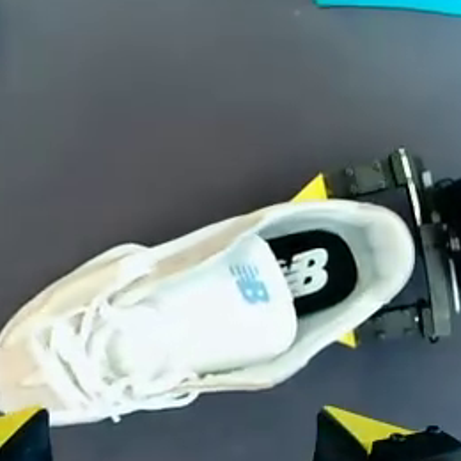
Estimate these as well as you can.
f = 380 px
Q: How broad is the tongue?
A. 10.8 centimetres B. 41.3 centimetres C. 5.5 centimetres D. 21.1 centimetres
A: C
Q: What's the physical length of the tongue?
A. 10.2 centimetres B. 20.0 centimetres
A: A
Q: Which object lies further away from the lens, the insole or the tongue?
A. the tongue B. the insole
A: B
